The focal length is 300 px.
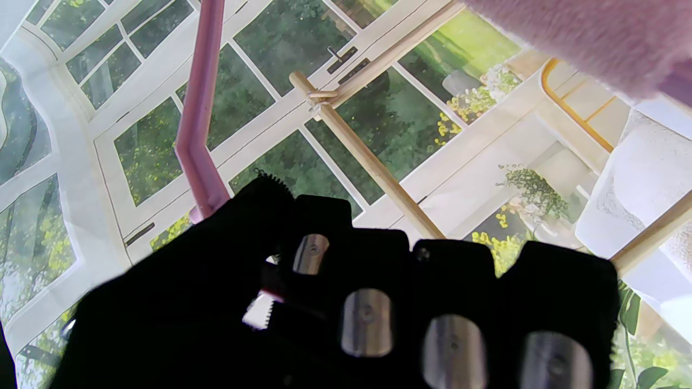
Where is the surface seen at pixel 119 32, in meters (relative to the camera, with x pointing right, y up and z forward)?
(-0.594, 0.414, 0.736)

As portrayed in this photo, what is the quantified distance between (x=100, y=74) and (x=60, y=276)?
18.96 inches

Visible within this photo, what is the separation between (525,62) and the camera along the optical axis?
518 mm

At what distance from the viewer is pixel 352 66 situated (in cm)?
57.3

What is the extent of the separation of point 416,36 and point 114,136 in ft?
2.307

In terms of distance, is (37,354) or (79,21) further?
(79,21)

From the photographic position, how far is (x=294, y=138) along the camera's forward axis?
1.850 ft

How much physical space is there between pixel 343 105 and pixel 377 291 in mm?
523

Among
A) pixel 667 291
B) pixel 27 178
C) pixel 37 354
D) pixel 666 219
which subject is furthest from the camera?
pixel 27 178

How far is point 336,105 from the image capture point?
1.037 feet

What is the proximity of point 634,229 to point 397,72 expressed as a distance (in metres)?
0.455

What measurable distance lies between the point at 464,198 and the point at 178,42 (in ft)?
2.407

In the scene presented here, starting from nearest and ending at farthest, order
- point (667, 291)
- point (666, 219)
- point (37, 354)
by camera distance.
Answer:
point (666, 219)
point (667, 291)
point (37, 354)

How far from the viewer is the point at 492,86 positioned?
517mm

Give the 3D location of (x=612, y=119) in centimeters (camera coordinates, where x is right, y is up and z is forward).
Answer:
(41.9, 12.4, 47.3)

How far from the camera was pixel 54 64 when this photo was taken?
0.748 metres

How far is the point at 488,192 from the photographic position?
1.566 ft

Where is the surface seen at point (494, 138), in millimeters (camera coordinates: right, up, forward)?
(235, 97, 494)

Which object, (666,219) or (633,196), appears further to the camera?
(633,196)

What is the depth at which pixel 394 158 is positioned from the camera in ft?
1.690

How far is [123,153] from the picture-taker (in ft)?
2.115

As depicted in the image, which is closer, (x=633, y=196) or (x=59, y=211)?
(x=633, y=196)

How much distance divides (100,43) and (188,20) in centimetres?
25.5
